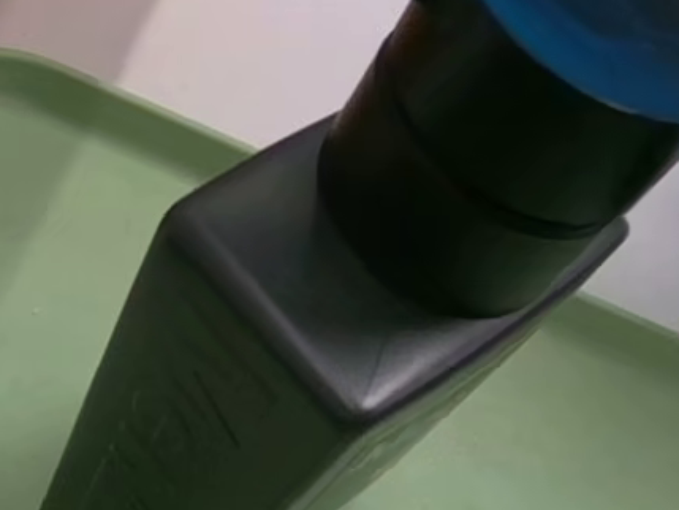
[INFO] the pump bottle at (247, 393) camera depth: 0.113 m
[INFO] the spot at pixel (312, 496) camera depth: 0.119 m
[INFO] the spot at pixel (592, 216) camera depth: 0.106 m
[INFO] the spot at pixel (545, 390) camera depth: 0.256 m
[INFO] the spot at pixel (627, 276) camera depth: 0.296 m
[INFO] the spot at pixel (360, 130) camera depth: 0.112 m
